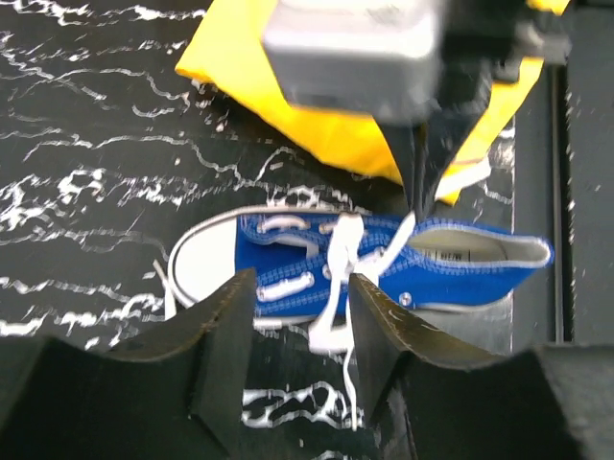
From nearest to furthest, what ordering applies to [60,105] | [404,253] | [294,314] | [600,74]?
[404,253]
[294,314]
[600,74]
[60,105]

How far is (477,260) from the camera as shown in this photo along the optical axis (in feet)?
0.904

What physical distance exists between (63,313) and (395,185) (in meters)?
0.295

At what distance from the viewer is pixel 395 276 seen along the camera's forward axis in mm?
241

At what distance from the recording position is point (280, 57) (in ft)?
0.293

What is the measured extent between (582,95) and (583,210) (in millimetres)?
105

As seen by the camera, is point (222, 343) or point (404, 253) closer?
point (222, 343)

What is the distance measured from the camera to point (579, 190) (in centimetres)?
30.2

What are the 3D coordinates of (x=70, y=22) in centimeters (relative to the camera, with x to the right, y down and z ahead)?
(-24.2, -21.5, 37.6)

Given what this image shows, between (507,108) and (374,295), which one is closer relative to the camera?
(374,295)

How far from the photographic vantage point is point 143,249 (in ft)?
1.030

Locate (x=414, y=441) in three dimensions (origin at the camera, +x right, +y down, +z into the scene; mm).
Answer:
(20, 38, 68)

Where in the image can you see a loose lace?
(331,316)

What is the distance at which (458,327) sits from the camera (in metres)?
0.285

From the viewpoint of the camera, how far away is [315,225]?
0.255m

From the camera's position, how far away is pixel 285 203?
1.037 feet

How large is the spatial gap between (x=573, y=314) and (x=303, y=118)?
25.8cm

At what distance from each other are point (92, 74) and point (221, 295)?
1.161ft
